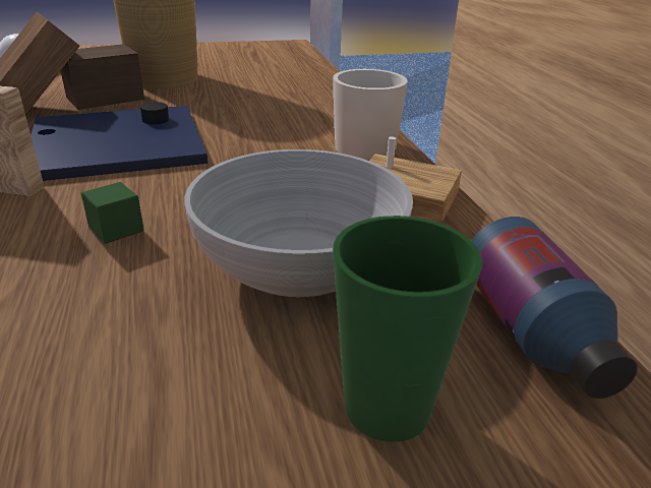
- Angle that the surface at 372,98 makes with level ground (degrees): 87
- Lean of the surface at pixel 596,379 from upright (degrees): 0
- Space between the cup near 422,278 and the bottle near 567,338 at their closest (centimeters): 5.7
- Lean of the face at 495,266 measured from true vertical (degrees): 28
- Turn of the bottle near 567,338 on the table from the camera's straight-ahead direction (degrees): 12
